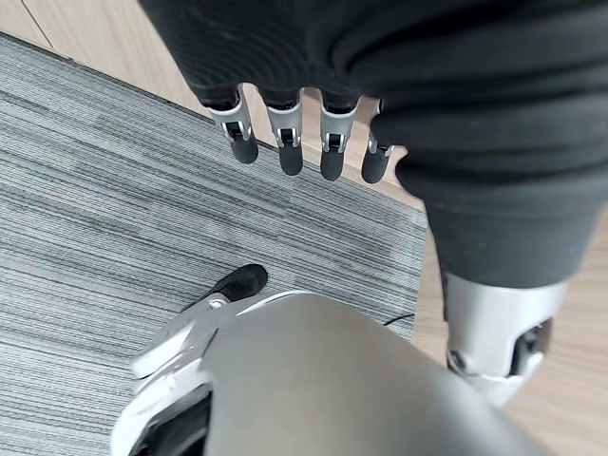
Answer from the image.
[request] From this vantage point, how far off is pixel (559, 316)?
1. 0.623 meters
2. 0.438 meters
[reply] 2.
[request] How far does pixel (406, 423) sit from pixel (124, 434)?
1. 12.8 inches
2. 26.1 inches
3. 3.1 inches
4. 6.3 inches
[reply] 4.
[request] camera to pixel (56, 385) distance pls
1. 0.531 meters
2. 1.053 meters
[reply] 1.
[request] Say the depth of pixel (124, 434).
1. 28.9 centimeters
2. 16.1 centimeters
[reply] 2.
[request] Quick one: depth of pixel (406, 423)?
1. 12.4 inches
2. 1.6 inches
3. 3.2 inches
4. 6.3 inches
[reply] 3.
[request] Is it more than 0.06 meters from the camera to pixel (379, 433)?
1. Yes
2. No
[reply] 1.
